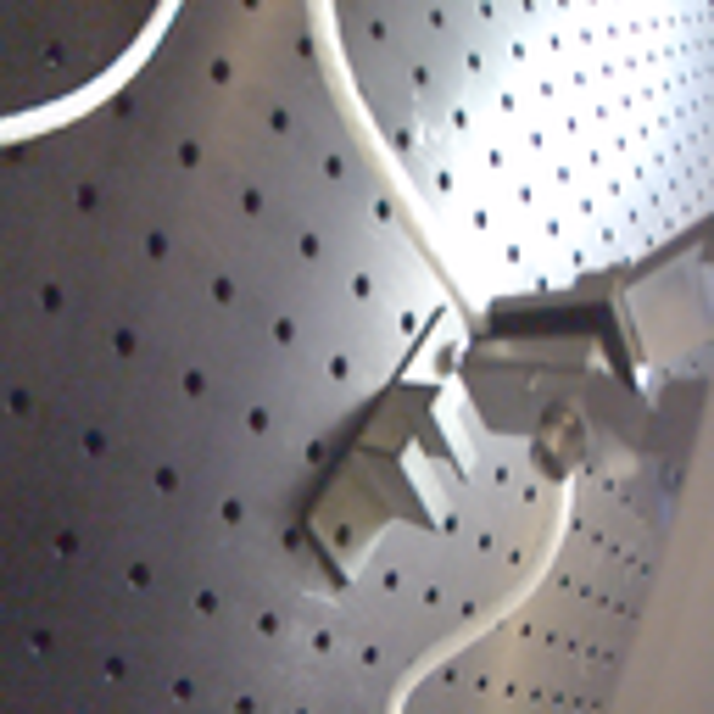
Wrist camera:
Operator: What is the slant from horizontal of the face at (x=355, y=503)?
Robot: about 1°
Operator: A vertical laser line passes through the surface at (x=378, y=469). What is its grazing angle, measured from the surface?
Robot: about 1°
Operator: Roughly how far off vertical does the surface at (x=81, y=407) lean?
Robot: about 90°
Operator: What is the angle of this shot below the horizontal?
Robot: about 54°
